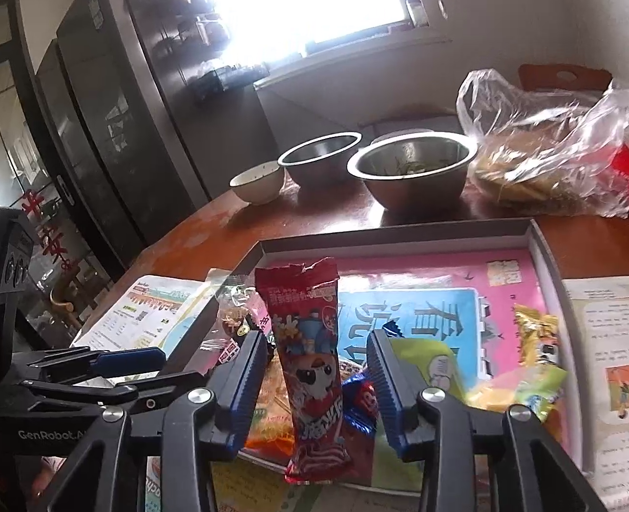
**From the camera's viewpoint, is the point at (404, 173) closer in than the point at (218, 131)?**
yes

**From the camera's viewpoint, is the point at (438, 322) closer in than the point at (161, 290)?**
yes

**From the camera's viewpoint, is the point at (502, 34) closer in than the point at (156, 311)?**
no

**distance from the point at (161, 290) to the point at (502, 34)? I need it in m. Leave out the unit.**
1.413

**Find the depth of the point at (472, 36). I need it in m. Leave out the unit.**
0.839

